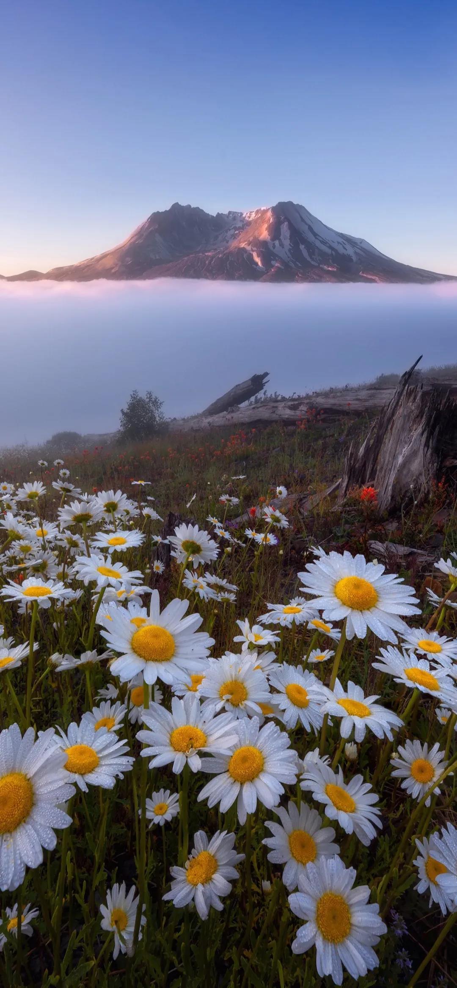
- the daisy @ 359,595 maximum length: 5.3 cm.
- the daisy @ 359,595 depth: 26.1 cm.
